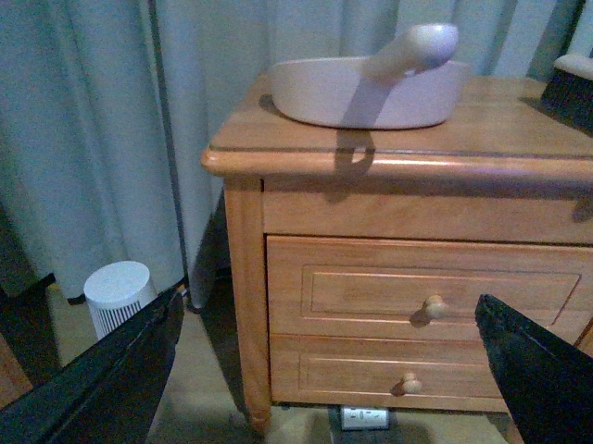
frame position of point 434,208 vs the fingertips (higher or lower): higher
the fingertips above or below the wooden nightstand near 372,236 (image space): below
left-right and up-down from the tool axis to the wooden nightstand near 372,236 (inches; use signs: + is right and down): +2.6, +4.7
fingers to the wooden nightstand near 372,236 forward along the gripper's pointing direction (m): 0.233
